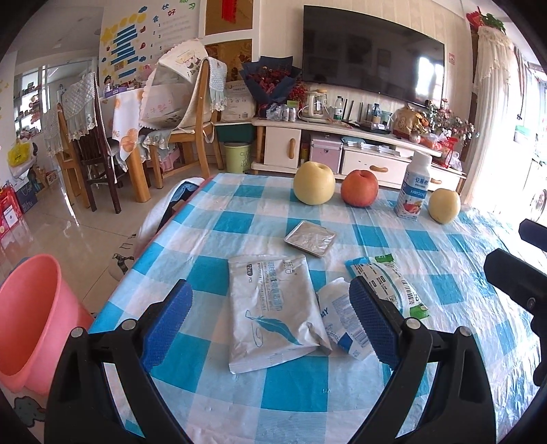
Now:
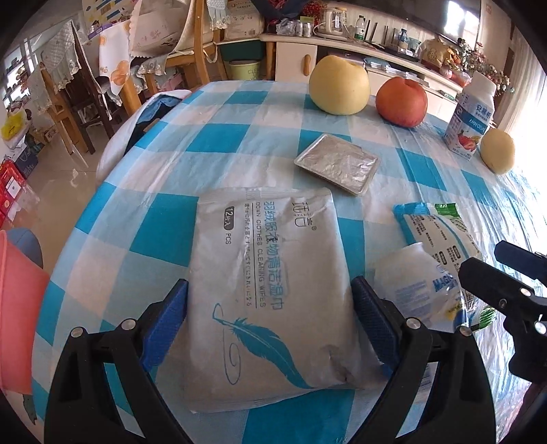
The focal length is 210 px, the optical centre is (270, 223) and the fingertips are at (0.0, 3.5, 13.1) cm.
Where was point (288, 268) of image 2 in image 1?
[283, 293]
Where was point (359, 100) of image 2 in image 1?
[327, 194]
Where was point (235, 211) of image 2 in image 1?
[252, 266]
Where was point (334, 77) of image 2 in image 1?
[309, 179]
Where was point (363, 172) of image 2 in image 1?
[326, 243]
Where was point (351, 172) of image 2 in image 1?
[318, 244]
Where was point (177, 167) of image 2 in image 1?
[209, 240]
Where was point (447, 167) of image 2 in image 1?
[392, 230]
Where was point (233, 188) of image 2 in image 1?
[249, 255]
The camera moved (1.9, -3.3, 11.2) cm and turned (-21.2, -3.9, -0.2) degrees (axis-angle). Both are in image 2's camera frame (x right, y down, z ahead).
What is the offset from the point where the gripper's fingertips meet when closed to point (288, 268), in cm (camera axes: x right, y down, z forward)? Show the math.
In image 1: (283, 293)
Lens distortion: too large to triangulate
Depth by eye ≈ 11.2 cm
Right of the camera = (x - centre x) × depth / focal length = (288 - 270) × 11.2 / 210 = 1.0 cm
Down from the camera = (y - centre y) × depth / focal length = (268 - 223) × 11.2 / 210 = 2.4 cm
Offset = (right, down, depth) - fingertips = (1.0, 2.4, 11.2) - (0.0, 3.5, 13.1) = (1.0, -1.1, -1.9) cm
Would the fingertips close on that exact spot? maybe
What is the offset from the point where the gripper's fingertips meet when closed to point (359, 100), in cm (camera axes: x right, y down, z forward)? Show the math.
In image 1: (327, 194)
Lens distortion: too large to triangulate
Depth by eye ≈ 20.2 cm
Right of the camera ≈ 10.6 cm
Down from the camera ≈ -14.5 cm
Offset = (right, down, depth) - fingertips = (10.6, -14.5, 20.2) - (0.0, 3.5, 13.1) = (10.6, -18.0, 7.1) cm
Would the fingertips close on that exact spot? no
